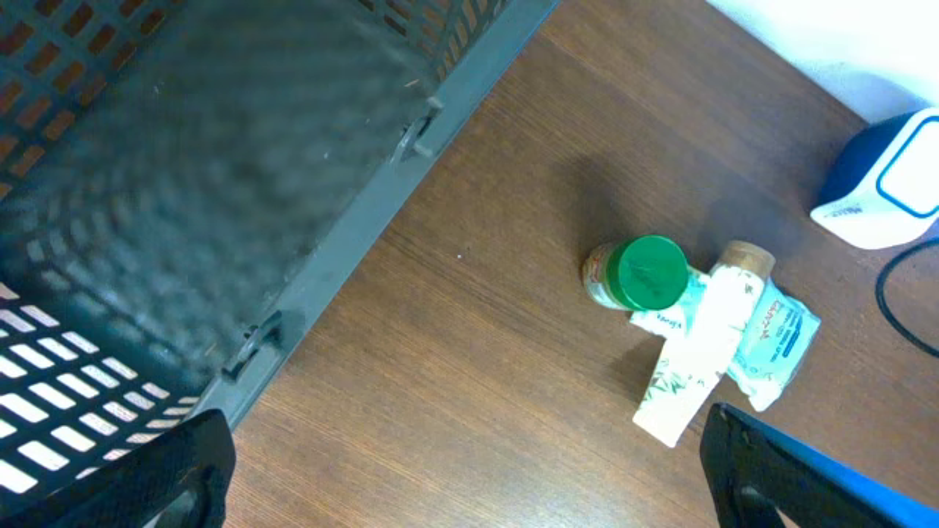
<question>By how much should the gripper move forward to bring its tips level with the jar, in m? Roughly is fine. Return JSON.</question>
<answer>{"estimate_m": 0.29}</answer>
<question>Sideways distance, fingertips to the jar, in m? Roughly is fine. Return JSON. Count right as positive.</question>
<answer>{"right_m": 0.14}</answer>
